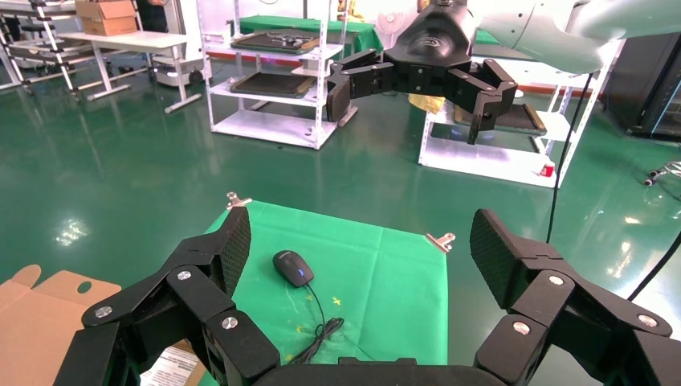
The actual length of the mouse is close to 86 millimeters.
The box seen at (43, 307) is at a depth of 648 millimeters.
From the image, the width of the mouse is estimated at 56 millimeters.
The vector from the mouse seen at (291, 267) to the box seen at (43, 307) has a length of 465 millimeters.
